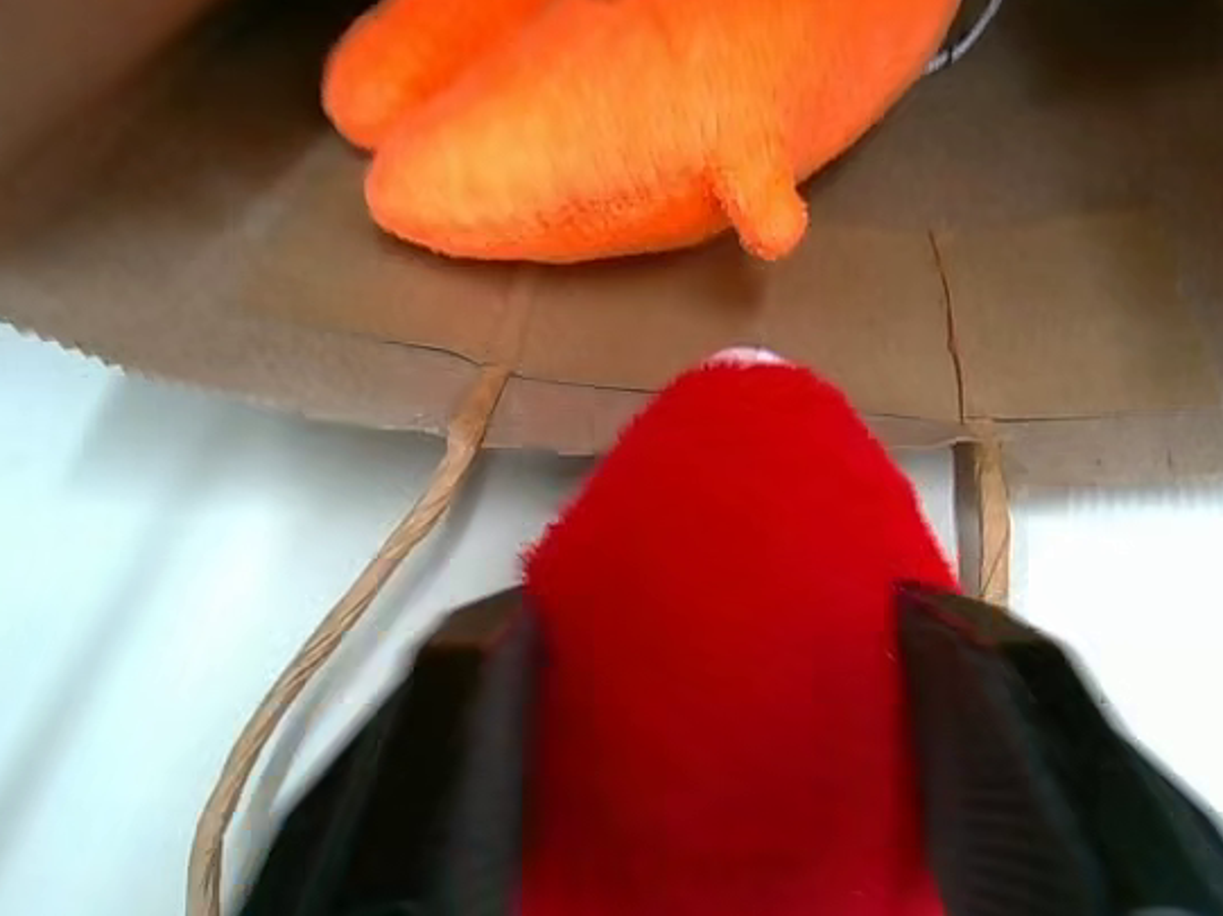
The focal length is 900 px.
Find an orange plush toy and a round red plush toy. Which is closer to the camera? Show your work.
Orange plush toy: at (548, 121), depth ≈ 13.2 cm
Round red plush toy: at (729, 889), depth ≈ 8.6 cm
Depths: 8.6 < 13.2
Closer: round red plush toy
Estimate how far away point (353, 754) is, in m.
0.070
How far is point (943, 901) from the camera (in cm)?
8.0
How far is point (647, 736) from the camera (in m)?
0.089
